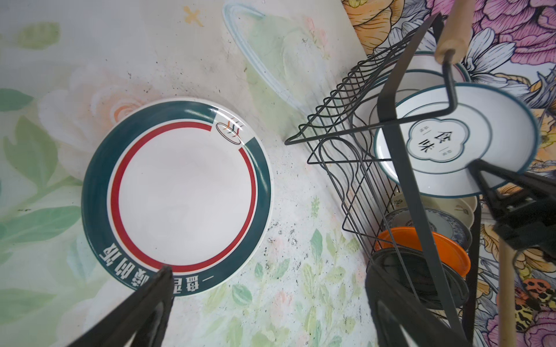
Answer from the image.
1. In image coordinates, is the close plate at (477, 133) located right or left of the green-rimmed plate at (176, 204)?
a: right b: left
a
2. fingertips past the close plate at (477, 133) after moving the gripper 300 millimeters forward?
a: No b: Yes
b
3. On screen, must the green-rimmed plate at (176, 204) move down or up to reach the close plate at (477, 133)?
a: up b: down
a
